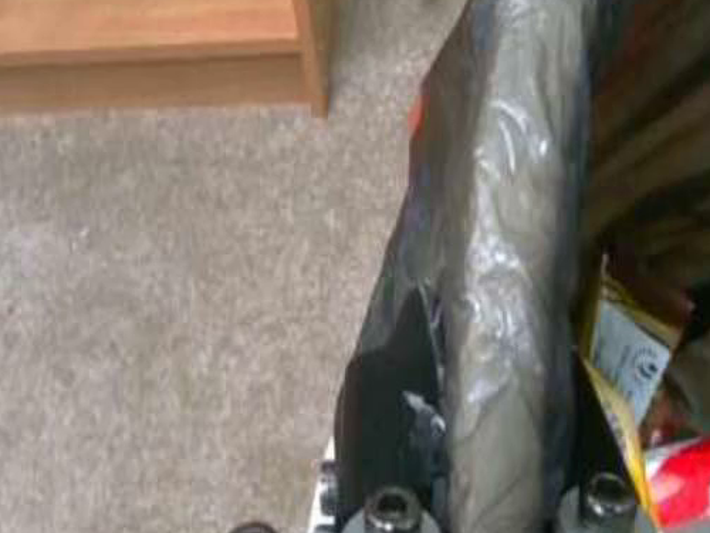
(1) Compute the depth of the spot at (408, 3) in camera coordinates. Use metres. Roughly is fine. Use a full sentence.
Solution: Measured from the camera, the spot at (408, 3) is 0.70 meters away.
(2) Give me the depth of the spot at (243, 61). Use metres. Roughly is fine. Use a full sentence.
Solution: Measured from the camera, the spot at (243, 61) is 0.63 meters away.
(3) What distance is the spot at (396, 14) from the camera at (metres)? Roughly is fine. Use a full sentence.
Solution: The range from the camera to the spot at (396, 14) is 0.69 meters.
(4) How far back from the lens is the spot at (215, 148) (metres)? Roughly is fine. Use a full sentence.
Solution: Along the camera's viewing axis, the spot at (215, 148) is 0.64 meters out.
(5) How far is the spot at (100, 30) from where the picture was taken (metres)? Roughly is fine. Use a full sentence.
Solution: From the viewpoint of this photo, the spot at (100, 30) is 0.63 meters away.
